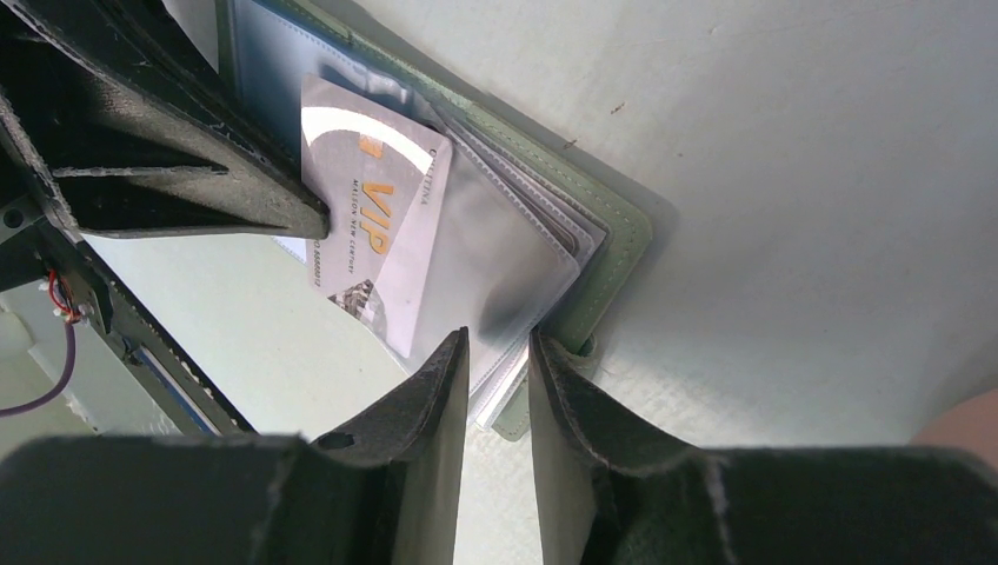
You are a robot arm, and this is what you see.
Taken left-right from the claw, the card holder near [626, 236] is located 1.2 inches right.
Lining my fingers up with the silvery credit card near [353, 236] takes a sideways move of 1.9 inches left.
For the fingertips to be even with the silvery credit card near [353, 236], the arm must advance 1.5 inches.
